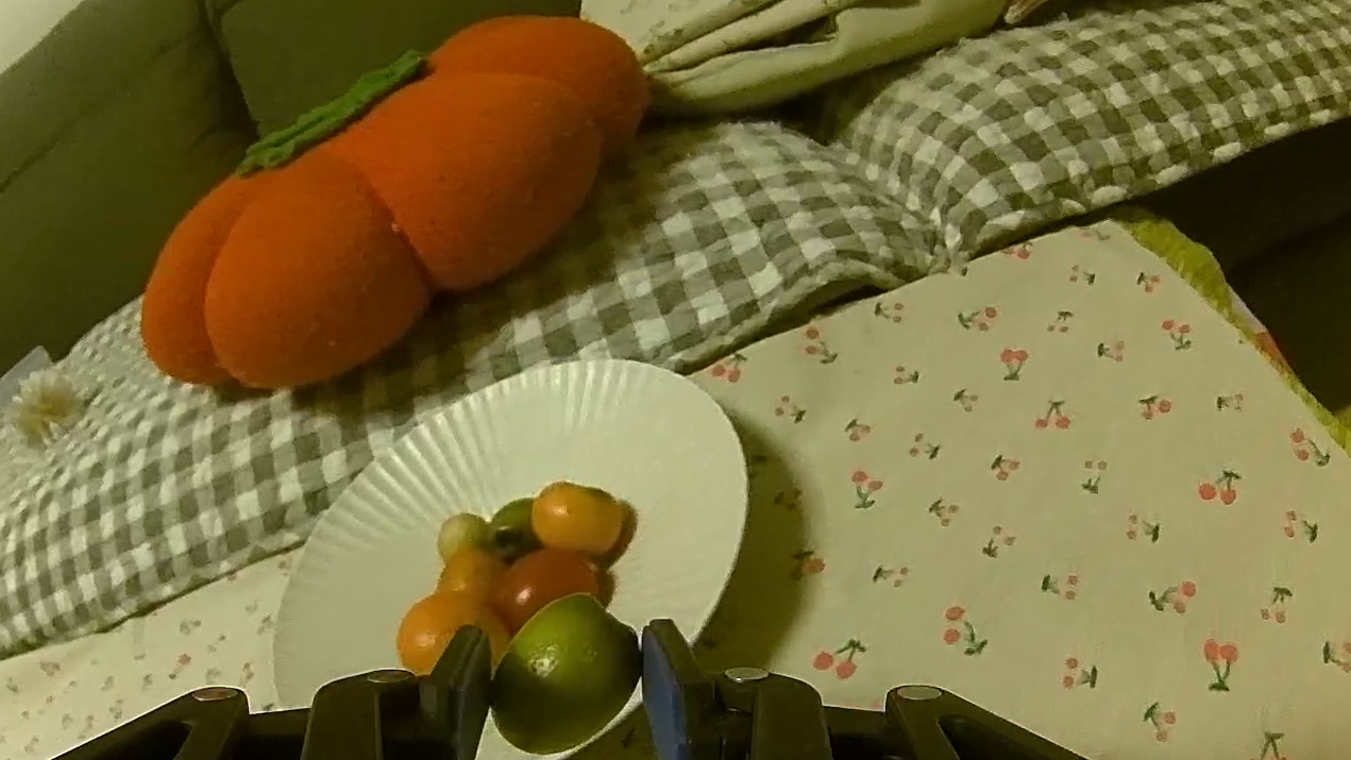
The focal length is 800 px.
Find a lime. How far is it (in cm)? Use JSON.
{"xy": [564, 674], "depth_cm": 12.9}
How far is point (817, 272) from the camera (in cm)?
34.5
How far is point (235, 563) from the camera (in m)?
0.435
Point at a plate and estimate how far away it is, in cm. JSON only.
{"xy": [674, 450], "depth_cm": 31.6}
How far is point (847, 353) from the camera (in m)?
0.340
